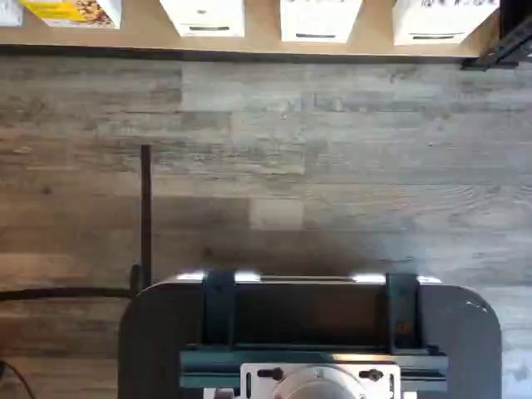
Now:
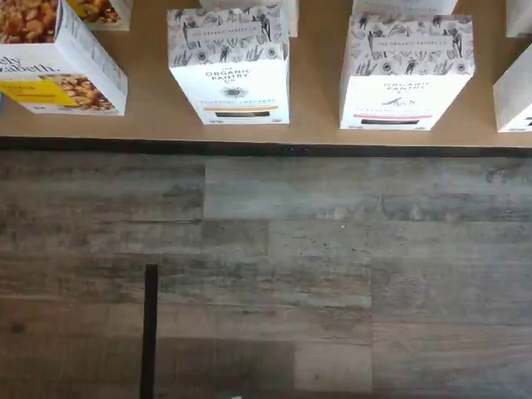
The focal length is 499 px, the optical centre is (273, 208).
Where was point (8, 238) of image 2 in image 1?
[34, 125]
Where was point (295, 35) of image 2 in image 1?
out of view
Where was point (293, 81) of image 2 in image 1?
[247, 2]
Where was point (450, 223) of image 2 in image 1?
[362, 113]
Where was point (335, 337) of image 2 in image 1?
[278, 194]
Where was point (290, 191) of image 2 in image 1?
[247, 89]
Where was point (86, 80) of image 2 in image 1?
[94, 2]
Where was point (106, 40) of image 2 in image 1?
out of view
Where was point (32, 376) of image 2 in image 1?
[61, 224]
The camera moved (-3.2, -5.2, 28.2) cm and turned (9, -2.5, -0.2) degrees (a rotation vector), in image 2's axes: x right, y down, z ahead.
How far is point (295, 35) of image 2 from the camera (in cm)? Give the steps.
Match in image 1: out of view, so can't triangulate
Depth ≈ 69.9 cm
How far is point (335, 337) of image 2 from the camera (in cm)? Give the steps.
Match in image 1: (278, 194)
Lens distortion: small
Corrected for the turn = (278, 194) rotated by (-9, 2.5, 0.2) degrees = (300, 273)
Disparity in y = 273 − 337 = -64 px
Pixels from centre = 273 − 208 = 65 px
Depth = (focal length × move down − pixels from centre × move ahead) ÷ disparity = (499 × (-5.2) − 65 × 28.2) ÷ (-64) = (-2594.8 − 1833) ÷ (-64) = -4427.8 ÷ (-64) = 69.2 cm
